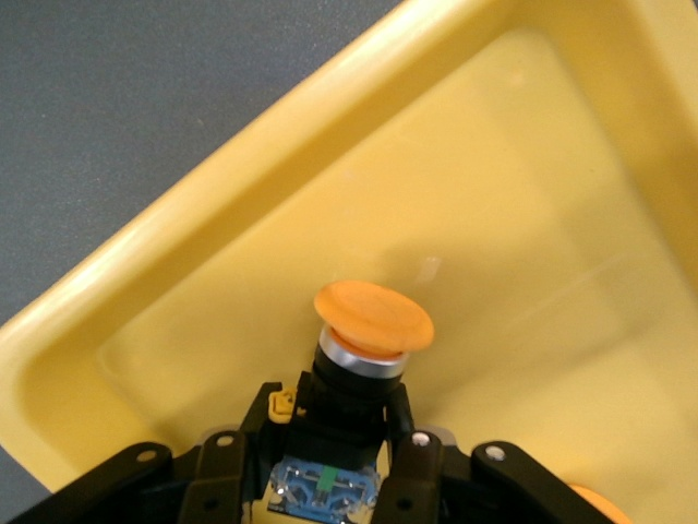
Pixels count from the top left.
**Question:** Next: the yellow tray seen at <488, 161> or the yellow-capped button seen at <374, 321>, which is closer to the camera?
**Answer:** The yellow-capped button.

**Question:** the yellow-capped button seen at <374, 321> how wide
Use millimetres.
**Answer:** About 38 mm.

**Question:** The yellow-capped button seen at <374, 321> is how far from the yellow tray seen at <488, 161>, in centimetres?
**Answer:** About 7.7 cm.

